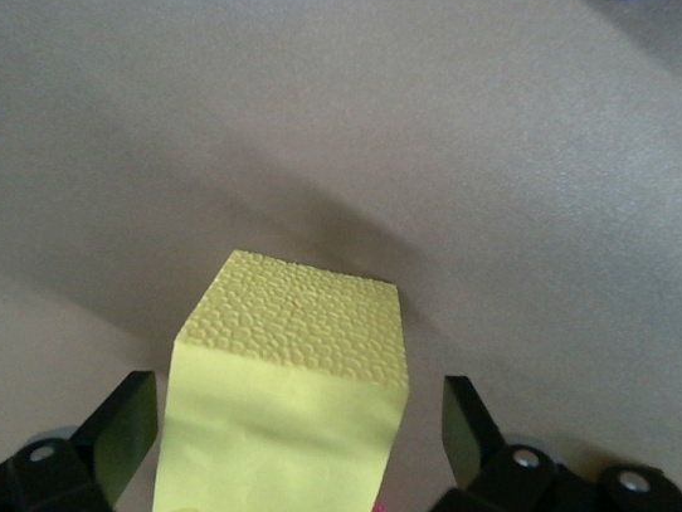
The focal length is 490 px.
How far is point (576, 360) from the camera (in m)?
0.180
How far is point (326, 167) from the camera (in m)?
0.164
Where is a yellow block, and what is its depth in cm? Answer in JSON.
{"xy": [290, 380], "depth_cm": 12.0}
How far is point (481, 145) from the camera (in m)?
0.158
